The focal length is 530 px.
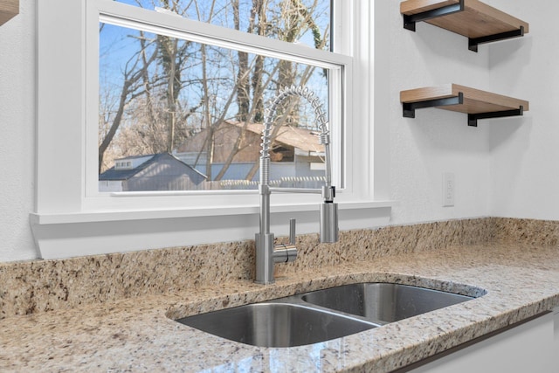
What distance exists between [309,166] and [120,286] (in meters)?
0.78

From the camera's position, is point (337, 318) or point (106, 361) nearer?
point (106, 361)

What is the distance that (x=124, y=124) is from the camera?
1.31 m

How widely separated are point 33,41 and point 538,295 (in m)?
1.25

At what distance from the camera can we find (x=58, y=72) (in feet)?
3.61

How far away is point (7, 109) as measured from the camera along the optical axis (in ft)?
3.43

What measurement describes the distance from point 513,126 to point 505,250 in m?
0.60

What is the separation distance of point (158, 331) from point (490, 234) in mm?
1783

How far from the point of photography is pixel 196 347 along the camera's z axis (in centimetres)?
87

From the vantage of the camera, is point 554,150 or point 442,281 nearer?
point 442,281

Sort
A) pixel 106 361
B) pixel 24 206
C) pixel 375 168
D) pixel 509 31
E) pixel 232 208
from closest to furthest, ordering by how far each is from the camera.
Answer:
1. pixel 106 361
2. pixel 24 206
3. pixel 232 208
4. pixel 375 168
5. pixel 509 31

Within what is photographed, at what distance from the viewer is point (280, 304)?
1.28m

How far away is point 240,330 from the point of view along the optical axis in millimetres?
1220

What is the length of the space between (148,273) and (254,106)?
0.62 metres

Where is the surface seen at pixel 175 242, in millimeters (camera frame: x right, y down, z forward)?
(-251, 134, 1272)

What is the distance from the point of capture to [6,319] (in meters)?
0.99

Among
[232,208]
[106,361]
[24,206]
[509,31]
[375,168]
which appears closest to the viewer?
[106,361]

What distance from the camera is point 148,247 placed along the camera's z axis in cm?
122

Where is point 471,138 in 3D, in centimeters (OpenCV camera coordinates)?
(83, -21, 228)

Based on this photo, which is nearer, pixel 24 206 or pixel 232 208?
pixel 24 206

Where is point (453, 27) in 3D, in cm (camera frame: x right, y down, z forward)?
(69, -63, 210)

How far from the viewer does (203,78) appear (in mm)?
1460

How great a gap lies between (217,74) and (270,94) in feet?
0.65
